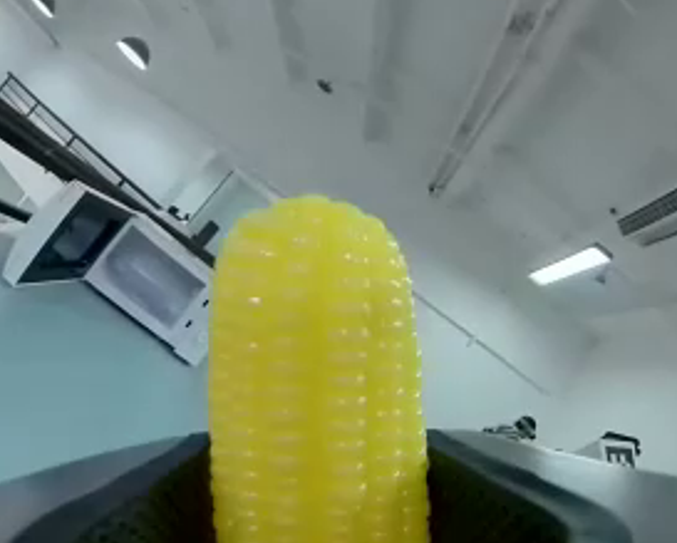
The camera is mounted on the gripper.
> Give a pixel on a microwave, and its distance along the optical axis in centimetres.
(x=120, y=271), 98 centimetres
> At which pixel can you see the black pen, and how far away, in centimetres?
can't see any black pen
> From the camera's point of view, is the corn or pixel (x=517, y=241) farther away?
pixel (x=517, y=241)
